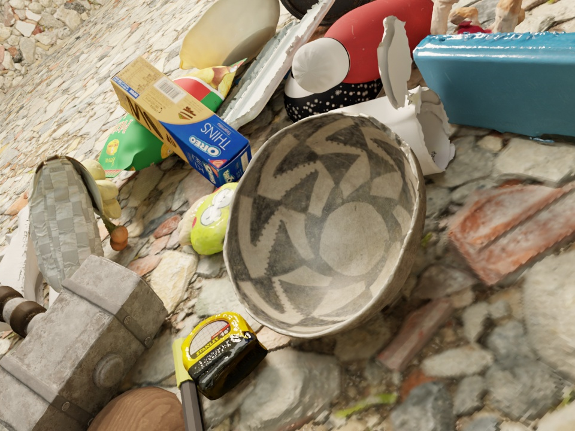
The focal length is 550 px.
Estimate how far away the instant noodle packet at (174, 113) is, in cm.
82.7
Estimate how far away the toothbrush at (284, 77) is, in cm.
82.0
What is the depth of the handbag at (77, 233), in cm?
70.6
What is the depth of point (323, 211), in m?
0.399
